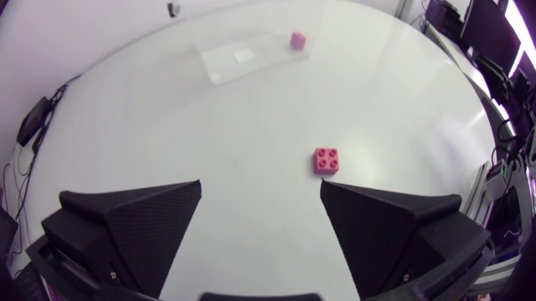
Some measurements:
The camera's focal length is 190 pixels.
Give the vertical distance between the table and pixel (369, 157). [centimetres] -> Roughly 0.0 cm.
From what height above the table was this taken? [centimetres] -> Roughly 24.8 cm.
